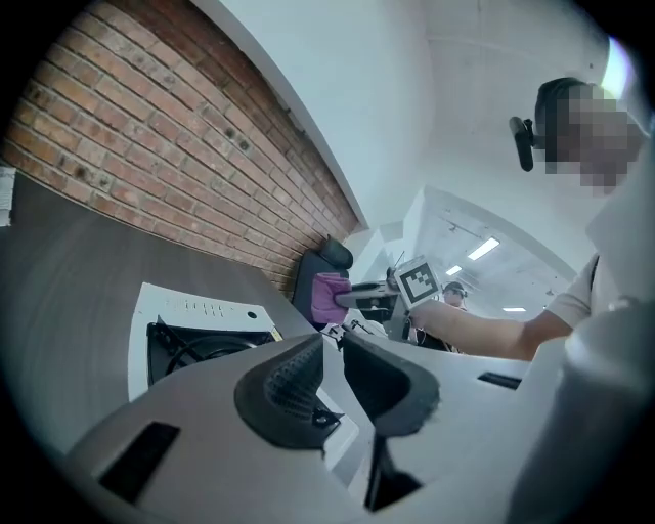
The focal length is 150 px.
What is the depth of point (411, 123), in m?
0.966
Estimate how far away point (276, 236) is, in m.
0.812
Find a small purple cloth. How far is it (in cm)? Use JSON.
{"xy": [329, 285], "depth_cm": 31.0}
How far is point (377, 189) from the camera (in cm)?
107.6
